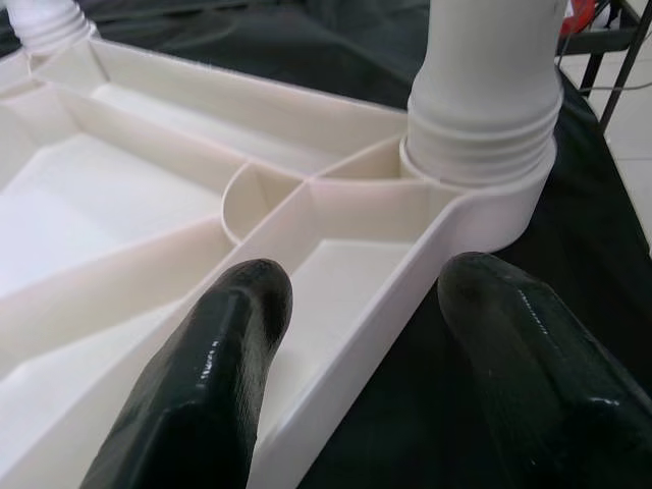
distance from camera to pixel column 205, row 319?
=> Around 2.6 inches.
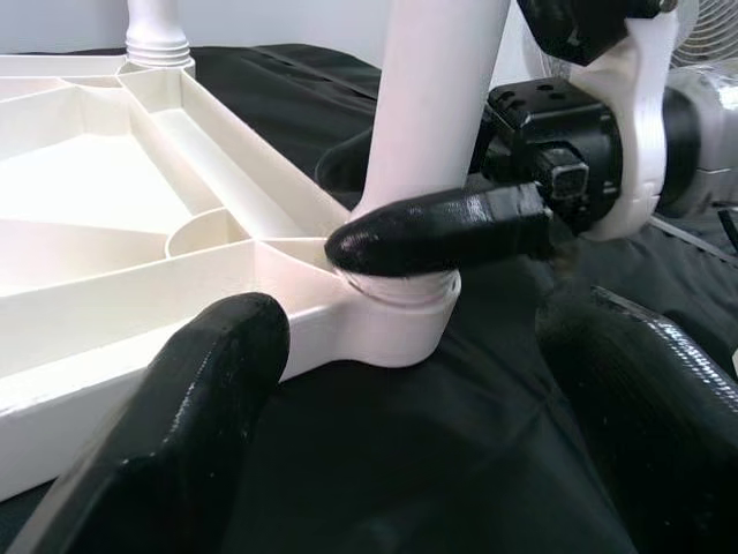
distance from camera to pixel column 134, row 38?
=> Around 13.5 inches.
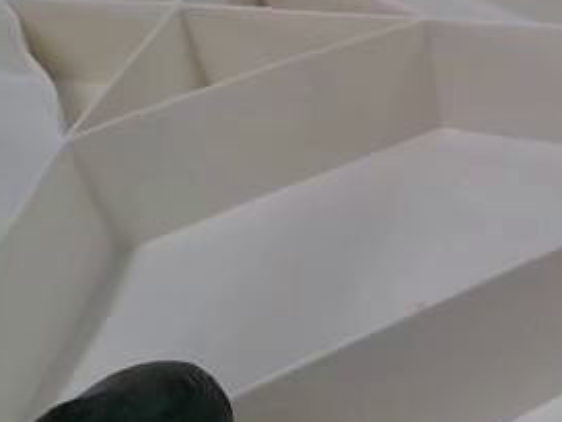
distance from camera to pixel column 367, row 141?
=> Around 8.3 inches.
